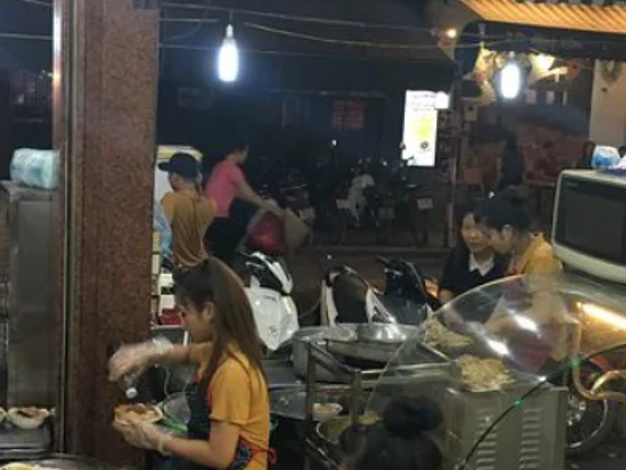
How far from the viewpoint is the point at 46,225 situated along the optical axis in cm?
650

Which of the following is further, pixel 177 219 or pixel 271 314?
pixel 177 219

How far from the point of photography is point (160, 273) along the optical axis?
24.1 ft

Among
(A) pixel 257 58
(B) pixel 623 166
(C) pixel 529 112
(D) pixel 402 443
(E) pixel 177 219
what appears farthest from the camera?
(C) pixel 529 112

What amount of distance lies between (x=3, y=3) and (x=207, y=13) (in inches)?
118

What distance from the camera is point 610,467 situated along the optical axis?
25.2 feet

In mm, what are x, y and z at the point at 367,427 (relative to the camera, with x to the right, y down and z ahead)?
(141, 502, 2768)

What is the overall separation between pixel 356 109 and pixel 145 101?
13486mm

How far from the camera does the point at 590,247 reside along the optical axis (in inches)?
145

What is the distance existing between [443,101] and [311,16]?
318 centimetres

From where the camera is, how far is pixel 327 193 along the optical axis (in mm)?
18811

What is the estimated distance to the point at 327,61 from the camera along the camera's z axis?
18.3m

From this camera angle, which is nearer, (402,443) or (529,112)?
(402,443)

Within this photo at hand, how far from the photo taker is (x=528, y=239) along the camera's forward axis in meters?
6.17

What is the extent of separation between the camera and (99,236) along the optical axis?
226 inches

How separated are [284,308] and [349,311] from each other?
81 cm

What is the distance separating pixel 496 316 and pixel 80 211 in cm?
270

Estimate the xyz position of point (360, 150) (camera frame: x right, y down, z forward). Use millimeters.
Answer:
(866, -1518, 19429)

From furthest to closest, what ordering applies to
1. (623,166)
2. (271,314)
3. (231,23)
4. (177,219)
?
(231,23) → (177,219) → (271,314) → (623,166)

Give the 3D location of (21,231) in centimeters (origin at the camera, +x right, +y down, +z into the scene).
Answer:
(-174, -2, 645)

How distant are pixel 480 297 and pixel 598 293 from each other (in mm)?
506

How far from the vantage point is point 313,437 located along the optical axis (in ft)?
18.0

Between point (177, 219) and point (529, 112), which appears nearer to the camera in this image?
point (177, 219)
